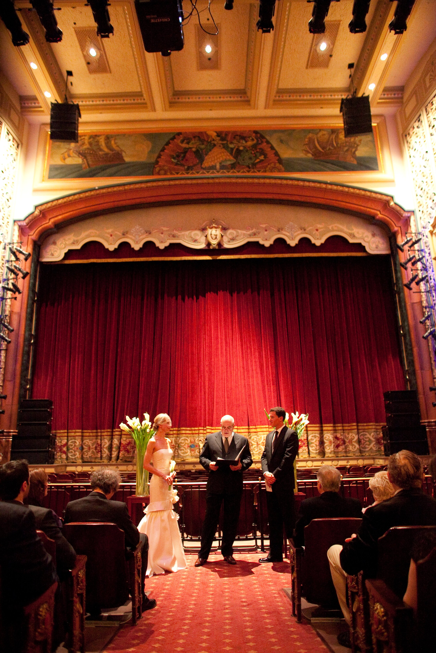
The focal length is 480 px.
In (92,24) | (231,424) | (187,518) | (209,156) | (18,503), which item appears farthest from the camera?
(209,156)

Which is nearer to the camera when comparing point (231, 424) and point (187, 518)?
point (231, 424)

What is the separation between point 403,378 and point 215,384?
4048mm

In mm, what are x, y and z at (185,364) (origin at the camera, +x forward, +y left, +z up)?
(10617, 735, -844)

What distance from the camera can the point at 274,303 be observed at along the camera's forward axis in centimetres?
1094

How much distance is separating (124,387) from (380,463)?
216 inches

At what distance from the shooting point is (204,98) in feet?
32.7

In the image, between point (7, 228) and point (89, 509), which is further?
point (7, 228)

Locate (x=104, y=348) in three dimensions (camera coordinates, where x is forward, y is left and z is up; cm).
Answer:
(1068, 254, -50)

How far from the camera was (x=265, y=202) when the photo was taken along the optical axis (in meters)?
10.4

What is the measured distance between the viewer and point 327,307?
425 inches

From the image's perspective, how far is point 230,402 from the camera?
1031 cm

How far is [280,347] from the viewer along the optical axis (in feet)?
34.9

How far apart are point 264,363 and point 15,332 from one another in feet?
17.1

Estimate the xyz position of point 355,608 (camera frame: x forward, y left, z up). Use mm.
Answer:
(2510, -725, -1492)

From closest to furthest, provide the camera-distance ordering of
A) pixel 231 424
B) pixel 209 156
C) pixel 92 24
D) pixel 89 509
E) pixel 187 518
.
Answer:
1. pixel 89 509
2. pixel 231 424
3. pixel 187 518
4. pixel 92 24
5. pixel 209 156

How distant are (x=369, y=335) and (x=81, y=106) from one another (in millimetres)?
7972

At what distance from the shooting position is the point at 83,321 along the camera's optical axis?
10781 millimetres

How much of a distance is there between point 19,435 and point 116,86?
7203 millimetres

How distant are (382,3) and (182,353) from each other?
7.57 metres

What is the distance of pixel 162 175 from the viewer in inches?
393

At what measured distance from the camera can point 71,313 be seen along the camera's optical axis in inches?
425
